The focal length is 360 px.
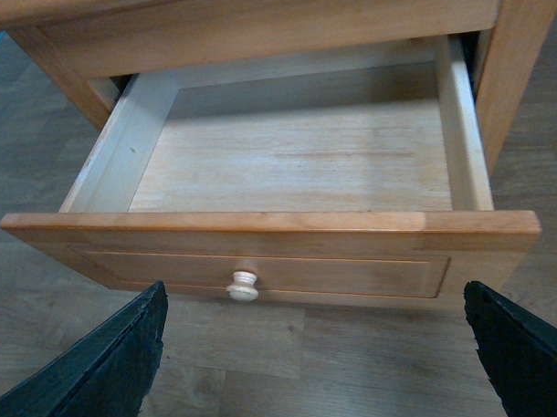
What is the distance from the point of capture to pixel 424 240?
21.0 centimetres

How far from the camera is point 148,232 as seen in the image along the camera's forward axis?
0.847 feet

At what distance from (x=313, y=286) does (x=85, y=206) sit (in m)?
0.232

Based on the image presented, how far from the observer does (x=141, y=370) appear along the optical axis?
0.086 meters

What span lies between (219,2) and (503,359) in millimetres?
293

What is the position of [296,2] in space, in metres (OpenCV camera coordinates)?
(0.013, -0.155, 0.270)

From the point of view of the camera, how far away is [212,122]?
1.502ft

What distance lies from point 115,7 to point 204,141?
0.182 m

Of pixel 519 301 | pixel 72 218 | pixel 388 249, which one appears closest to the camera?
pixel 388 249

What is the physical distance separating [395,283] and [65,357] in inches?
9.33

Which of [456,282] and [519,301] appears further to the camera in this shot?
[519,301]

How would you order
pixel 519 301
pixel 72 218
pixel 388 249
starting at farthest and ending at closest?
pixel 519 301, pixel 72 218, pixel 388 249

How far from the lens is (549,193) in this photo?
0.621 metres

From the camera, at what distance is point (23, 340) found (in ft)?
2.384

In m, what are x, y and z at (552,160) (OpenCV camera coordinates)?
(0.501, -0.088, 0.654)

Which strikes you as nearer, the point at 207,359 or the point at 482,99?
the point at 482,99

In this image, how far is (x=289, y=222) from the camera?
22.6cm

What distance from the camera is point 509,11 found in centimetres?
25.5

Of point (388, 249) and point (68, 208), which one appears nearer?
point (388, 249)

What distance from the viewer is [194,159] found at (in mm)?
433

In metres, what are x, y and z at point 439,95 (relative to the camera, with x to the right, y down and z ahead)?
(0.169, -0.119, 0.378)

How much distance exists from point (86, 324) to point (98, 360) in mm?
752

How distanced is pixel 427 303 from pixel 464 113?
15.4 cm
